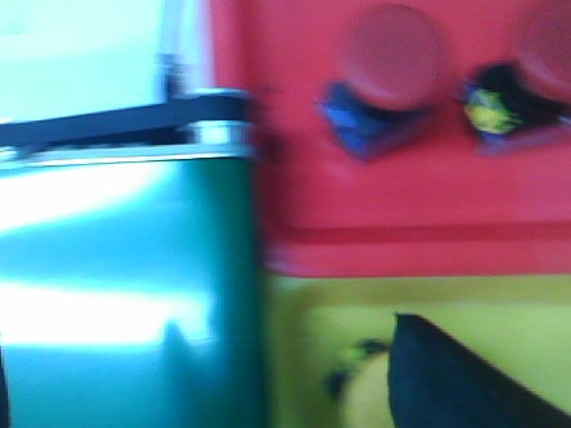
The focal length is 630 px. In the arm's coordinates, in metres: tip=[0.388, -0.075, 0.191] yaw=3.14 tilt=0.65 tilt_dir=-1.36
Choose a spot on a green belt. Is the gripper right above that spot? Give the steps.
Green belt: pixel (42, 277)
Spot straight below the gripper: (251, 370)
Gap right in the image: about -0.074 m
Gap up in the image: about 0.036 m
Image right, in the arm's axes = (cos(yaw), sin(yaw)) = (cos(3.14), sin(3.14)) = (-1.000, 0.002)
Image up, in the arm's axes = (-sin(yaw), cos(yaw)) = (-0.002, -1.000)
Move = gap right * image right + gap up * image up = -0.074 * (-1.000, 0.002) + 0.036 * (-0.002, -1.000) = (0.074, -0.036) m
Goal = tip + move = (0.388, -0.075) + (0.074, -0.036) = (0.462, -0.111) m
Length of the move = sqrt(0.074^2 + (-0.036)^2) = 0.082 m
Lined up (within 0.02 m)? 0.082 >= 0.02, so no
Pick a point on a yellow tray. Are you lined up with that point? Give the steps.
Yellow tray: pixel (517, 335)
Spot straight below the gripper: (251, 370)
Gap right in the image: about 0.109 m
Gap up in the image: about 0.012 m
Image right, in the arm's axes = (cos(yaw), sin(yaw)) = (cos(3.14), sin(3.14)) = (-1.000, 0.002)
Image up, in the arm's axes = (-sin(yaw), cos(yaw)) = (-0.002, -1.000)
Move = gap right * image right + gap up * image up = 0.109 * (-1.000, 0.002) + 0.012 * (-0.002, -1.000) = (-0.109, -0.012) m
Goal = tip + move = (0.388, -0.075) + (-0.109, -0.012) = (0.279, -0.087) m
Length of the move = sqrt((-0.109)^2 + (-0.012)^2) = 0.110 m
Lined up (within 0.02 m)? 0.110 >= 0.02, so no
